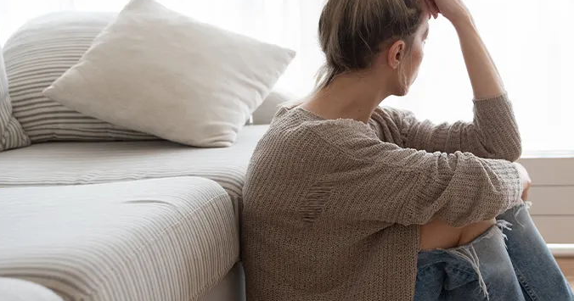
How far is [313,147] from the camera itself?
134 centimetres

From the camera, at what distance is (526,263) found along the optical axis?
4.87 feet

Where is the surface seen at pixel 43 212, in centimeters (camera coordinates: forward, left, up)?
(125, 33, -9)

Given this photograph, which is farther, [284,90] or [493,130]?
[284,90]

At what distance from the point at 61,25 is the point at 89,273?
1326mm

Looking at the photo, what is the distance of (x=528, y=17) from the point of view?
253cm

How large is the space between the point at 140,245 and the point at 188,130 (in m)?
0.77

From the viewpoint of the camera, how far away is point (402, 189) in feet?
4.24

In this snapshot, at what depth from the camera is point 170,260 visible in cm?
119

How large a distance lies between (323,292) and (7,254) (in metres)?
0.53

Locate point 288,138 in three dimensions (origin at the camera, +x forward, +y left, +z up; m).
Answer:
(1.37, 0.00, 0.02)

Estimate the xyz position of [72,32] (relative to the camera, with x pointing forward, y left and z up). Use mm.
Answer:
(2162, 502, 276)

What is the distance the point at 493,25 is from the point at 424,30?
115cm

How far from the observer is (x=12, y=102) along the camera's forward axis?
79.9 inches

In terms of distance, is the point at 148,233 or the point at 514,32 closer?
the point at 148,233

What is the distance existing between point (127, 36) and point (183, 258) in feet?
2.83

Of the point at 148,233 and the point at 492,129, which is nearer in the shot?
the point at 148,233

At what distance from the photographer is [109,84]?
1.91 m

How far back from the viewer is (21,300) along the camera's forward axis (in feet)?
2.88

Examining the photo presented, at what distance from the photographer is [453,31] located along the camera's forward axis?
101 inches

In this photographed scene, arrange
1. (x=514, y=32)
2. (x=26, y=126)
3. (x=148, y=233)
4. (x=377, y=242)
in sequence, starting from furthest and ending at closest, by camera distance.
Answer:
(x=514, y=32) → (x=26, y=126) → (x=377, y=242) → (x=148, y=233)

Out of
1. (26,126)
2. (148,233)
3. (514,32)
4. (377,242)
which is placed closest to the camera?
(148,233)

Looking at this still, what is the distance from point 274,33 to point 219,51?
722 mm
